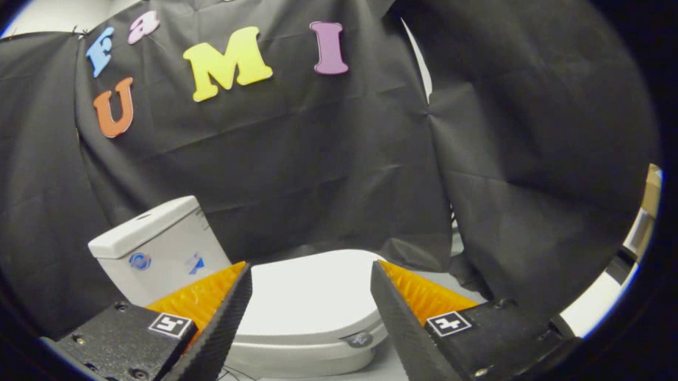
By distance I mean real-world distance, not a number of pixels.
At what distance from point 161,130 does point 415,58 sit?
4.137 feet

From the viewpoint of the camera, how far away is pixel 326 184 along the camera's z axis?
1.157m

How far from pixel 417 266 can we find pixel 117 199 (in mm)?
1741

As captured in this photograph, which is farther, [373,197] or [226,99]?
[373,197]

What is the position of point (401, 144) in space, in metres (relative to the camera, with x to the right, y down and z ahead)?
(0.285, -0.232, 1.019)

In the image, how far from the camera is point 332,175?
3.754 feet

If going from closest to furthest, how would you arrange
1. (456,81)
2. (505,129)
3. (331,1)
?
1. (505,129)
2. (456,81)
3. (331,1)

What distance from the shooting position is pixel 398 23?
75.5 cm

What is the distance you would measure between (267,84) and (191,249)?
841mm

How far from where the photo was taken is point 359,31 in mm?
857

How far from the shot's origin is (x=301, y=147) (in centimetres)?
107.0

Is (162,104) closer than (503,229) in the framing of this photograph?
No

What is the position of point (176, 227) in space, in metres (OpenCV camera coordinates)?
(-0.426, 0.123, 0.515)

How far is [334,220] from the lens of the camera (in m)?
1.241

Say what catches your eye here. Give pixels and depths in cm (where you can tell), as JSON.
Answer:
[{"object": "cloth wall", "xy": [293, 154], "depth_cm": 107.6}, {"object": "tank", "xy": [160, 250], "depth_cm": 42.9}, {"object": "closed toilet lid", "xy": [308, 299]}]

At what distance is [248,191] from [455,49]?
3.698 ft

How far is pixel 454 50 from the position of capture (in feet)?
1.874

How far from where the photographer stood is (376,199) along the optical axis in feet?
3.870
